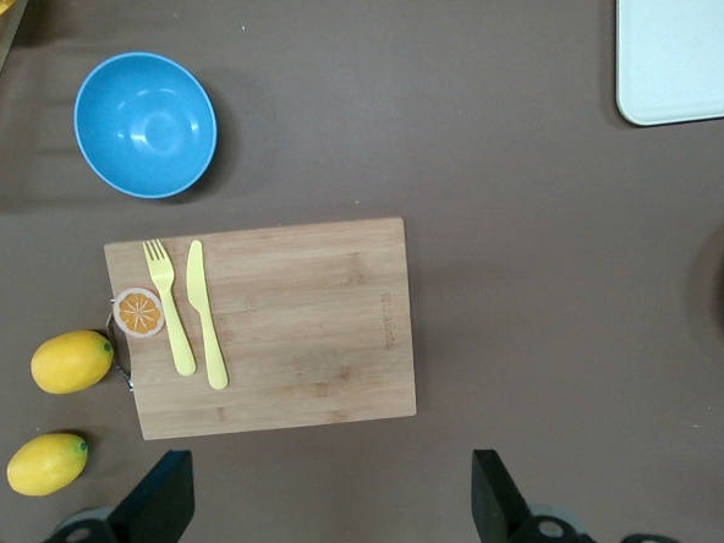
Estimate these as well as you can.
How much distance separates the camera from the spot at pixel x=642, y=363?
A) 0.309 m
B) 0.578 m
B) 0.578 m

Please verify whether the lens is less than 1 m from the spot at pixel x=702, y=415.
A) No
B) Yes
B) Yes

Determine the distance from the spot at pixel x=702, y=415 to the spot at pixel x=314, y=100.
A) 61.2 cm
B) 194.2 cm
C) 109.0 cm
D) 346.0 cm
A) 61.2 cm

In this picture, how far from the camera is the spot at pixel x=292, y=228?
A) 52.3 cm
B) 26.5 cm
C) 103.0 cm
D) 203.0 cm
A) 52.3 cm

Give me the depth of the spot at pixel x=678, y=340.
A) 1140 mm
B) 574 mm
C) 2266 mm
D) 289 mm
B) 574 mm

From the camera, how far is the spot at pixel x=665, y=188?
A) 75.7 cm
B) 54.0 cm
B) 54.0 cm

